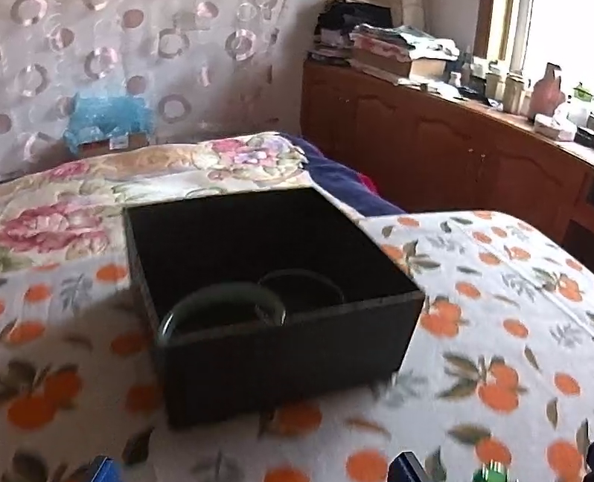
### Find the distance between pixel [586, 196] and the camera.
1.16 m

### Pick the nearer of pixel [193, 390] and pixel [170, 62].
pixel [193, 390]

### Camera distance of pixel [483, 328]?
0.29 m

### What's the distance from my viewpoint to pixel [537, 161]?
1.29 m

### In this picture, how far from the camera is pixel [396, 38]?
1.69 m

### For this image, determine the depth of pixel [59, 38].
1.64 m

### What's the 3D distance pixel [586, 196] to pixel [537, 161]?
0.19 m

